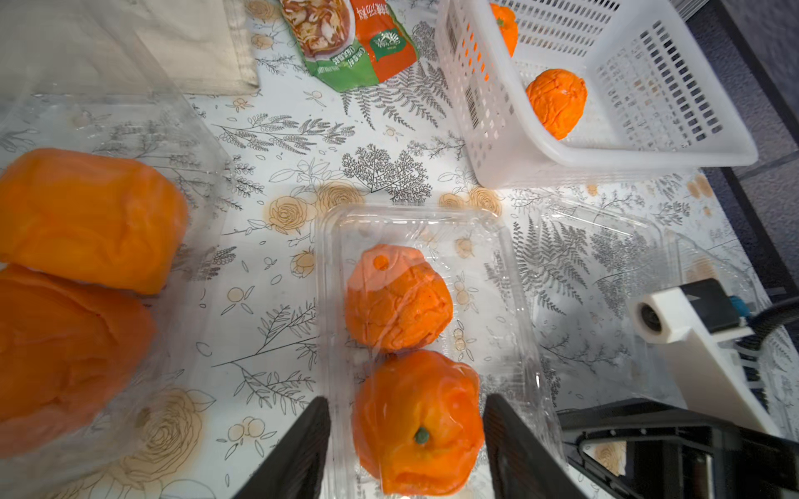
1. Is the container at 462,240 on the left or right of the gripper as seen in the photo?
right
2. How far do the arm's fingertips sit from the orange at 398,300? (in cm) Leave out the unit.
7.7
3. Still short of the container at 462,240 after the jaws advance 40 centimetres straight ahead? (Y/N)
N.
